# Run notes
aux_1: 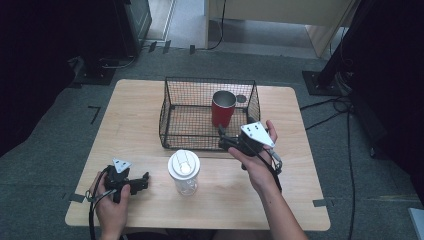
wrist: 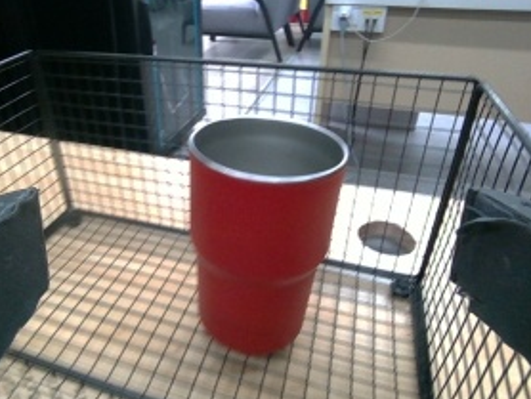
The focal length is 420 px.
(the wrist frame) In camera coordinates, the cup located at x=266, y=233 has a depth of 20.1 cm.
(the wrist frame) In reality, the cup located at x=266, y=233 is 7.5 cm wide.
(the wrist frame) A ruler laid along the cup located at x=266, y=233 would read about 14.2 cm.
